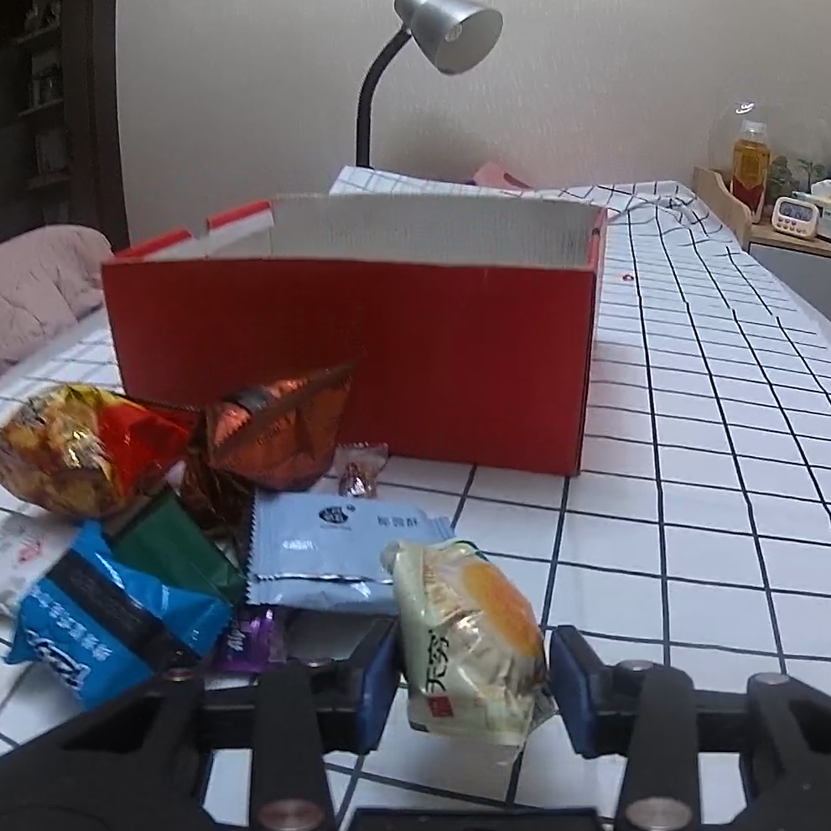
In the photo, is the light blue sachet further right or further left than the blue bag located at (x=114, y=615)?
Answer: Right.
would the blue bag located at (x=114, y=615) travel farther from the camera or closer to it on its way to the red box located at (x=354, y=347)?
Answer: Farther.
Moving the red box located at (x=354, y=347) horizontally to reach the blue bag located at (x=114, y=615): right or left?
Answer: Left.
Toward the silver desk lamp: does the pale green packet go closer to the camera or farther from the camera?
Answer: Farther.
